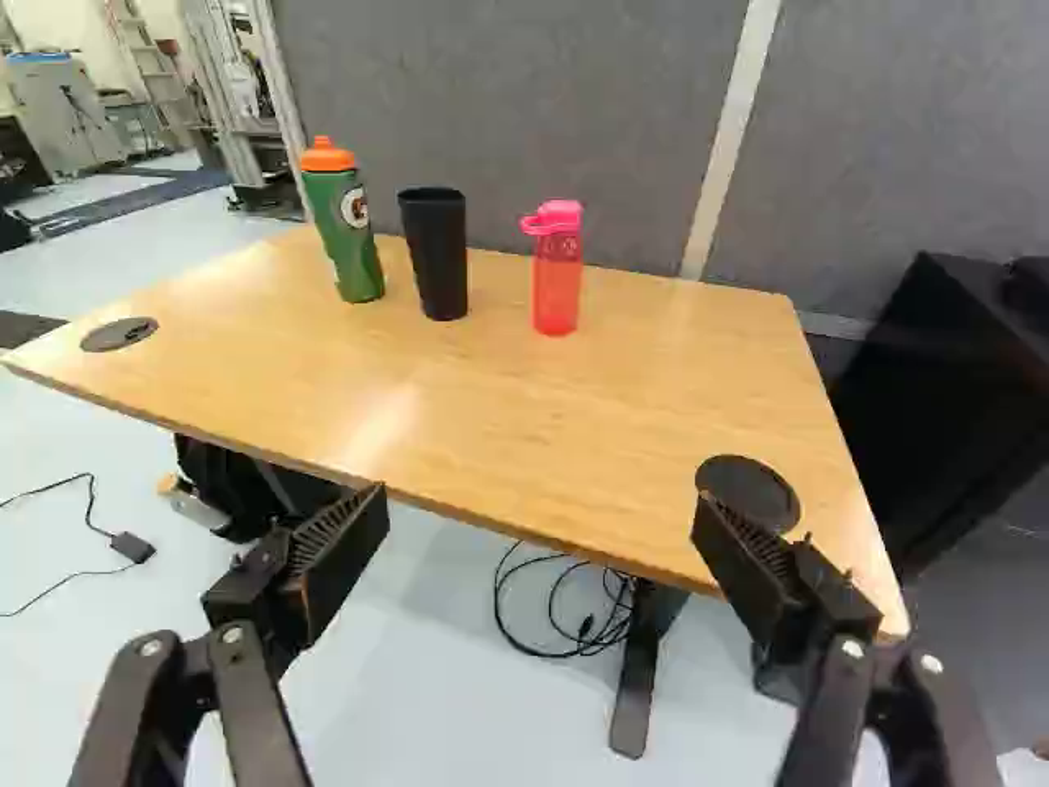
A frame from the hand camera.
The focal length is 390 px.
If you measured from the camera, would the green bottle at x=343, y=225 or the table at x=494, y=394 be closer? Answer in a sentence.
Of the green bottle at x=343, y=225 and the table at x=494, y=394, the one in front from the camera's view is the table.
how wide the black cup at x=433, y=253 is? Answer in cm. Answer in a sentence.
The estimated width of the black cup at x=433, y=253 is 7.6 cm.
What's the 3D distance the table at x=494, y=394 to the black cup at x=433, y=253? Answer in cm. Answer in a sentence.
The distance of the table at x=494, y=394 from the black cup at x=433, y=253 is about 22.2 cm.
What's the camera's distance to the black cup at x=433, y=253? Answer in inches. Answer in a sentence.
The black cup at x=433, y=253 sits 21.0 in from the camera.
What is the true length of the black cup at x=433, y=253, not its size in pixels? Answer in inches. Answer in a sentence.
A ruler laid along the black cup at x=433, y=253 would read about 7.3 in.
